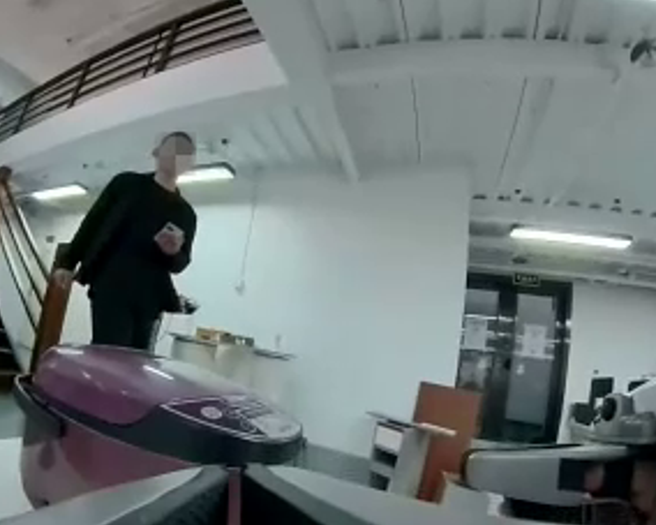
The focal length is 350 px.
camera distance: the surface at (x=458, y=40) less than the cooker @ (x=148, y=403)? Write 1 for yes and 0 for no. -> 0
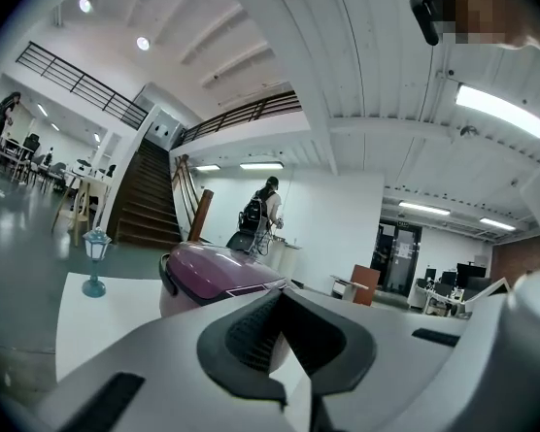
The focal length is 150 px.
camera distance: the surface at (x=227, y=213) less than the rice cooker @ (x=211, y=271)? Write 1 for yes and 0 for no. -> 0
